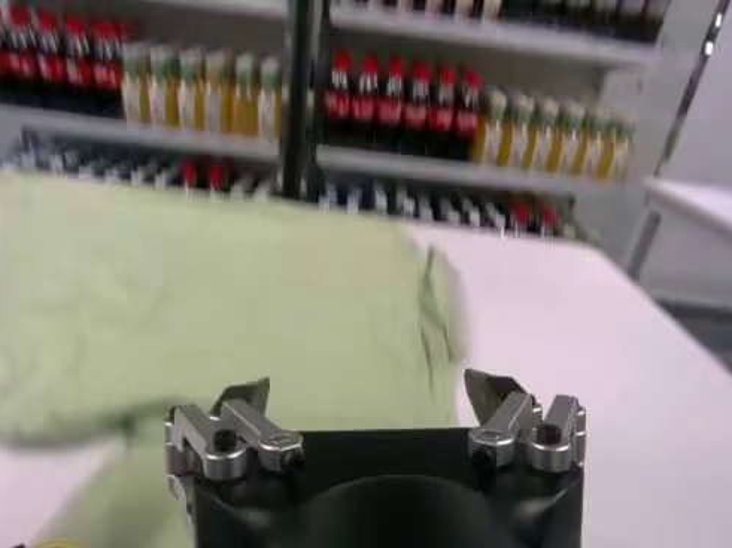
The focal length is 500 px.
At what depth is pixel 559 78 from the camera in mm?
1347

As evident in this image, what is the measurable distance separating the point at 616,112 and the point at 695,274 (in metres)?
1.22

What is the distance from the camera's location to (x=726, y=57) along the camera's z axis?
72.39 inches

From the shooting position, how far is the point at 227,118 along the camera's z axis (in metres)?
1.26

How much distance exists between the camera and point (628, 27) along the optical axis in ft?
4.19

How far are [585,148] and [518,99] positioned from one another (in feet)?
0.74

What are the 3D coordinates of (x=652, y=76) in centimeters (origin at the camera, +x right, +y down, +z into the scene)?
(75.9, -52.4, 131.9)

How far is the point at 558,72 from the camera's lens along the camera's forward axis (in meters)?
1.34

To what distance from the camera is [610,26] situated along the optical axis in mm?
1279

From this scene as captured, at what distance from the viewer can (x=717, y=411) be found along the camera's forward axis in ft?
1.28

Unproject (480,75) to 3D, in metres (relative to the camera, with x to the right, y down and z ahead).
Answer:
(0.310, -0.538, 1.345)

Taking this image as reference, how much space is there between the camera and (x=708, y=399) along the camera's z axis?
0.40 metres

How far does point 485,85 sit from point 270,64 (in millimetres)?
572

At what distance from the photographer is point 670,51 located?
124.1cm

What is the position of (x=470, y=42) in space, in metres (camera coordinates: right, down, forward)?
(0.274, -0.610, 1.308)

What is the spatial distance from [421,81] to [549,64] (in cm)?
36.2
